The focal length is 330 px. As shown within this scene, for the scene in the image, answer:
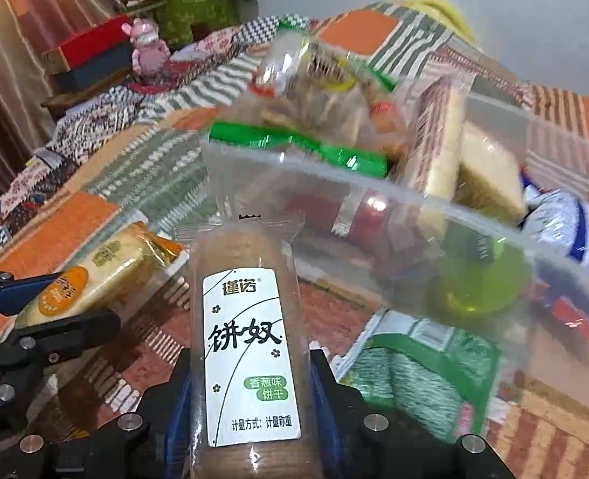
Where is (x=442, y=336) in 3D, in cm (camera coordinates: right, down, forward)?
(6.2, 3.7, 12.3)

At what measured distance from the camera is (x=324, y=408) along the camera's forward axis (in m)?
0.08

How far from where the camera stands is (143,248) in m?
0.14

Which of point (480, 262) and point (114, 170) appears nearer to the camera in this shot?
point (480, 262)

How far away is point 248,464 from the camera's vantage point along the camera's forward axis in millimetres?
67

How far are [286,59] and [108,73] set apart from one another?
3.357ft

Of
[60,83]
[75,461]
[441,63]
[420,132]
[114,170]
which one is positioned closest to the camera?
[75,461]

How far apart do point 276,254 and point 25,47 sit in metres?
1.74

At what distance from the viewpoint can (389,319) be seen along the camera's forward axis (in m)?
0.14

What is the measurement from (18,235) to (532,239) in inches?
16.54

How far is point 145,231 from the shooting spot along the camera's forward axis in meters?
0.14

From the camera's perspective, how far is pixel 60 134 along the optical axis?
647mm

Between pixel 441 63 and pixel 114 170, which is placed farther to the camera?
pixel 441 63

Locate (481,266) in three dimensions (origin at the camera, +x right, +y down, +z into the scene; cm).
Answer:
(7.1, 0.8, 11.2)

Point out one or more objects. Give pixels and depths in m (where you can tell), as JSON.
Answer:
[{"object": "pack", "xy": [92, 276], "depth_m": 0.129}, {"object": "pink toy", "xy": [147, 50], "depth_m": 0.838}, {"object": "clear plastic bin", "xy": [500, 266]}, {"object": "white label", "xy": [249, 353], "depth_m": 0.087}, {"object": "green snack bag", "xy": [420, 374], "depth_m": 0.112}]

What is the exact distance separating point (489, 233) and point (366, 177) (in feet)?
0.16

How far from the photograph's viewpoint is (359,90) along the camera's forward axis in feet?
0.53

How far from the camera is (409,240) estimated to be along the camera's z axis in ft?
0.41
